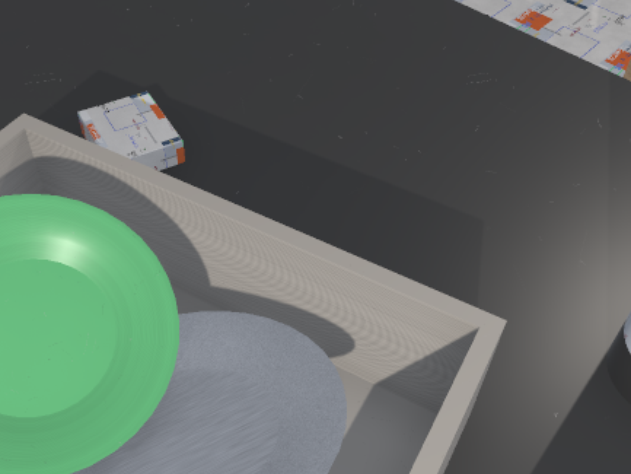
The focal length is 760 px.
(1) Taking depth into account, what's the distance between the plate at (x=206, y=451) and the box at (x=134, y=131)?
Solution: around 371 mm
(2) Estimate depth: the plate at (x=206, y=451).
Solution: around 457 mm
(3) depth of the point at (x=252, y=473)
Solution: around 441 mm
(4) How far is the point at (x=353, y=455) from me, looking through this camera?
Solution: around 538 mm
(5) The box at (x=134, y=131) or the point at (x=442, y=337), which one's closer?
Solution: the point at (x=442, y=337)
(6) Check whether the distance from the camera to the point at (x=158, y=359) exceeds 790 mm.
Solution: no
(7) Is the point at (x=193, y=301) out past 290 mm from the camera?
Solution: yes
